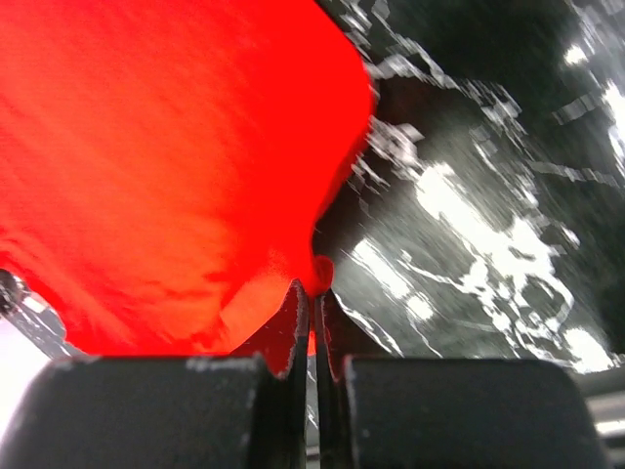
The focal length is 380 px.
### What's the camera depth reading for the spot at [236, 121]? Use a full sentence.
The camera's distance to the spot at [236, 121] comes out to 24.4 centimetres.

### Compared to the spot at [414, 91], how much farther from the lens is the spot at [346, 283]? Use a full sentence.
In this image, the spot at [346, 283] is behind the spot at [414, 91] by roughly 9.1 centimetres.

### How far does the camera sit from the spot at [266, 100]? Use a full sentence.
In this image, the depth of the spot at [266, 100] is roughly 22.7 centimetres.

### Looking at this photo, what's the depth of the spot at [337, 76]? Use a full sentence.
The z-distance from the camera to the spot at [337, 76] is 20.0 centimetres.

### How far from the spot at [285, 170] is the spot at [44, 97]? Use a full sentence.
The spot at [285, 170] lies at a distance from the spot at [44, 97] of about 23.3 centimetres.

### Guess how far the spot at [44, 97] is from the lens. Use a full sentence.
As far as I can tell, the spot at [44, 97] is 31.8 centimetres from the camera.

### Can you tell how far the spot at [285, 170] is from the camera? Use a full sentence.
As far as I can tell, the spot at [285, 170] is 24.9 centimetres from the camera.

